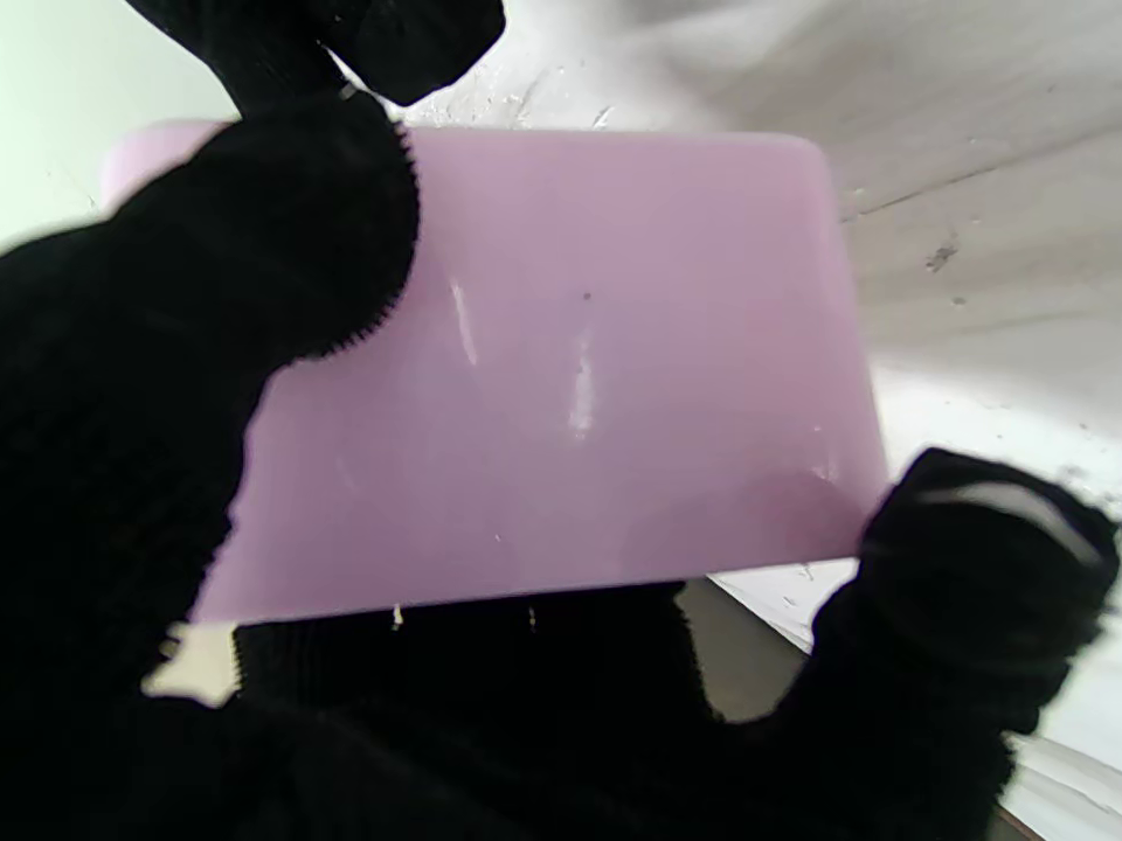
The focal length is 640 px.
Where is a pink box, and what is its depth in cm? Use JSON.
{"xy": [576, 386], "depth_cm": 10.0}
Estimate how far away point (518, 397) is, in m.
0.099
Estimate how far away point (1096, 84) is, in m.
0.116
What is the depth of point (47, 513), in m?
0.051
